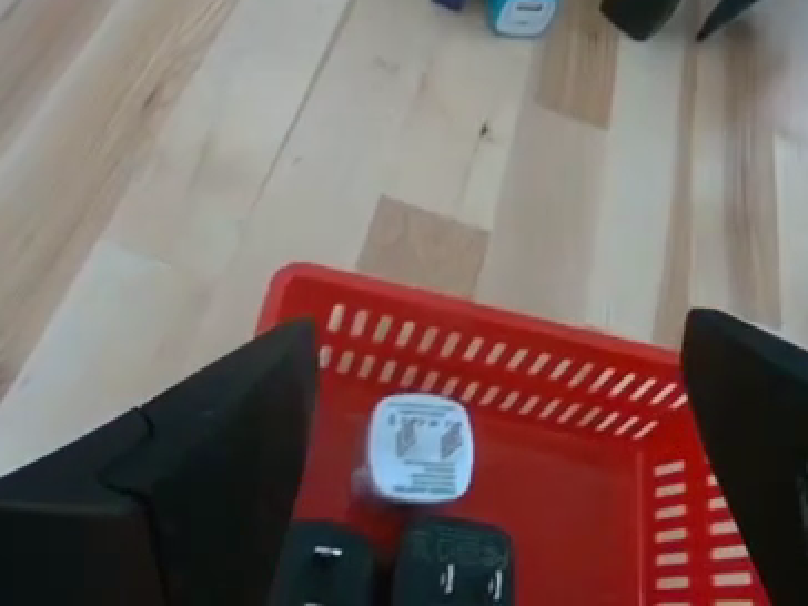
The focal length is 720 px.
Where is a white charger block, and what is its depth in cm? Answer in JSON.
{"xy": [422, 442], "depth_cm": 20.3}
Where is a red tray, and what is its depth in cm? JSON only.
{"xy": [620, 407], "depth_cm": 23.6}
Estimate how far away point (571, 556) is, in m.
0.231
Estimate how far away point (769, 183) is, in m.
0.344
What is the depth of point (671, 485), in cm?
23.9
